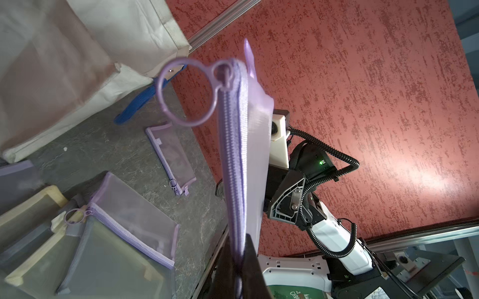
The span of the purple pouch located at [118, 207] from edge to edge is 10 cm.
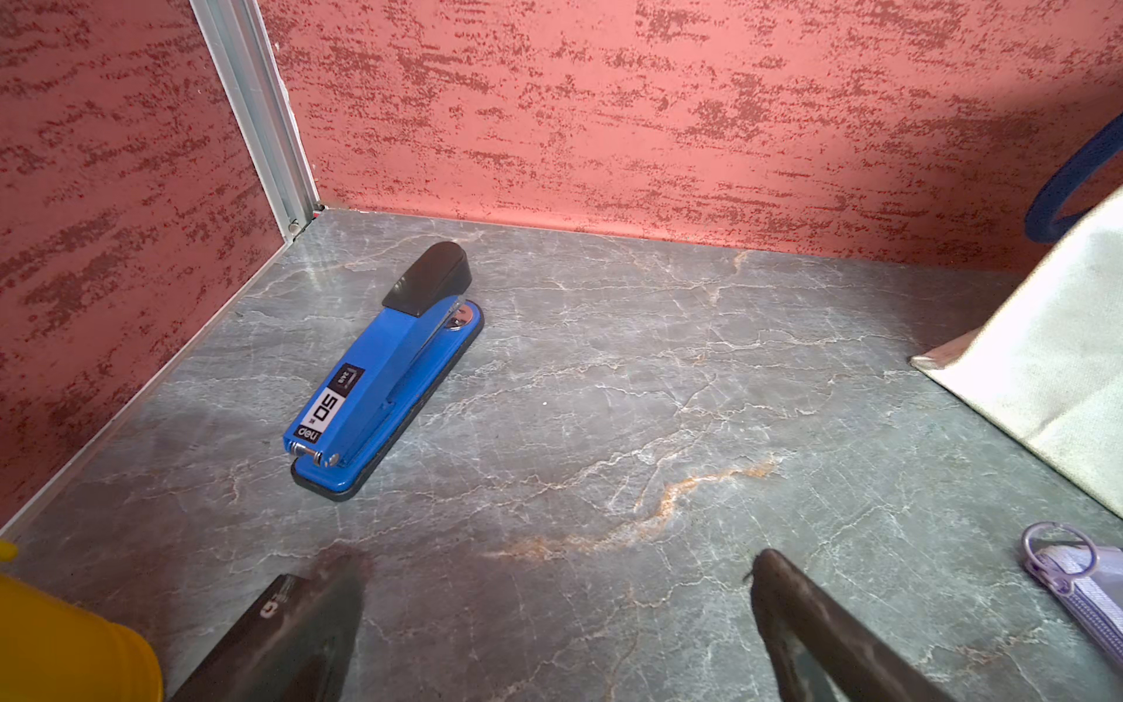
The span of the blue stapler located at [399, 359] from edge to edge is 5 cm.
